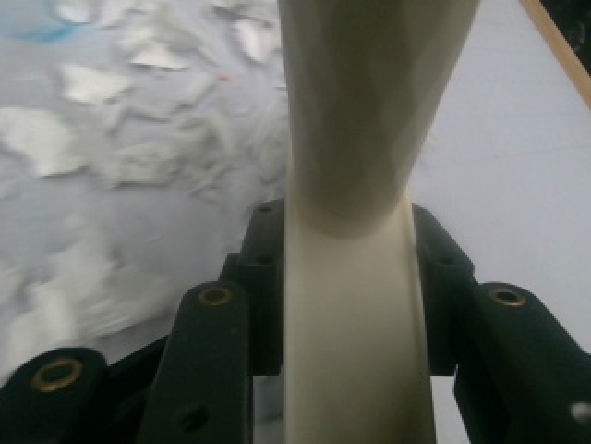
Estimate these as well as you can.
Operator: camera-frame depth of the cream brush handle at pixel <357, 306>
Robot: 7.9 centimetres
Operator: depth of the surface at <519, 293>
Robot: 7.2 centimetres
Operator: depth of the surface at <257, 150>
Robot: 17.3 centimetres
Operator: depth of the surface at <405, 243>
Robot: 8.9 centimetres
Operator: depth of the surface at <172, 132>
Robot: 16.0 centimetres
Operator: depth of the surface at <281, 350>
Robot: 7.8 centimetres
